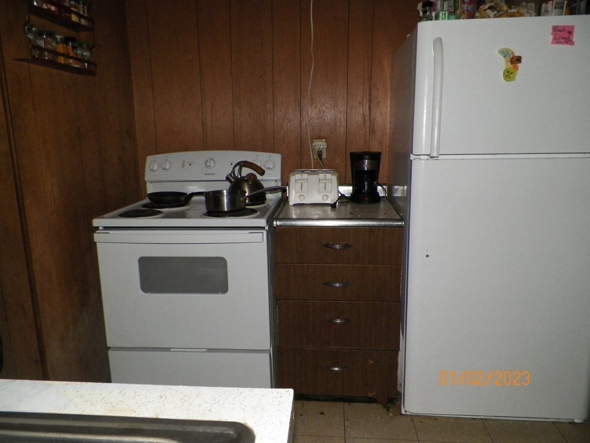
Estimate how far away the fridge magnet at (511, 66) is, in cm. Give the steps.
Edges: (506, 47), (512, 81)
Real span ≈ 13.0 cm
Span in the image = √((512 - 506)² + (81 - 47)²) = 35 px
Focal length ≈ 430 px
Depth = focal length · real span / span in the image = 430 · 13.0 / 35 = 159.7 cm
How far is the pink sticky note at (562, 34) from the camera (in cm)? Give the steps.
Edges: (550, 34), (574, 34)
Real span ≈ 8.6 cm
Span in the image = 574 - 550 = 24 px
Depth = focal length · real span / span in the image = 430 · 8.6 / 24 = 154.1 cm
